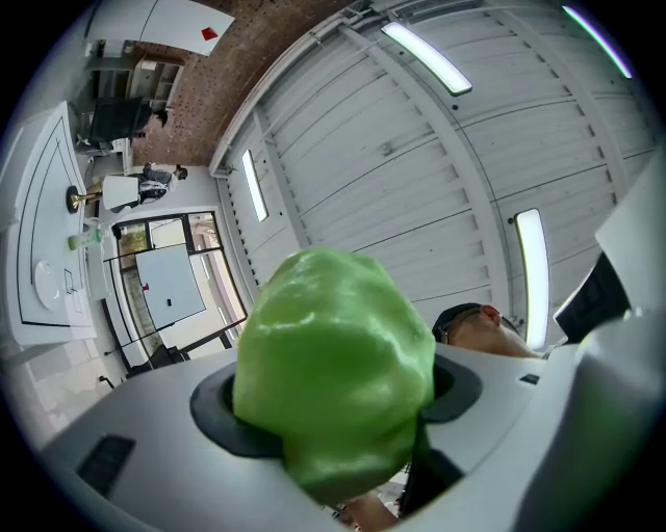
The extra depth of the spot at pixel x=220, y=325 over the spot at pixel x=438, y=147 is 168 centimetres.
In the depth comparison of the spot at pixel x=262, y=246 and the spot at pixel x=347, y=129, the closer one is the spot at pixel x=347, y=129.
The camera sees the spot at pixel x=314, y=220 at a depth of 200 centimetres.
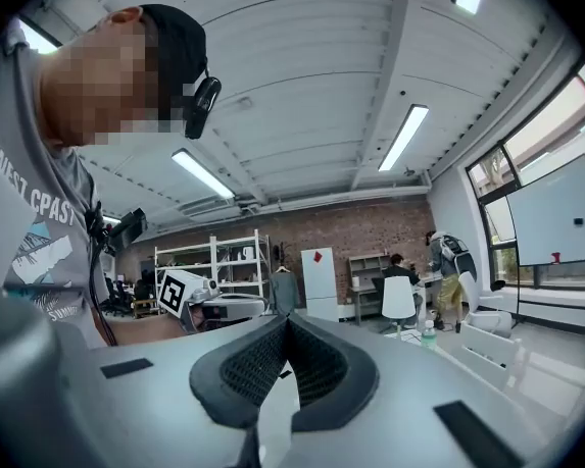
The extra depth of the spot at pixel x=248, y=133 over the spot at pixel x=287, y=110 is 24 centimetres.
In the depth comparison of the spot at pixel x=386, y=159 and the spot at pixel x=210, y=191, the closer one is the spot at pixel x=386, y=159.
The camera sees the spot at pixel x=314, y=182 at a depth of 308 centimetres.
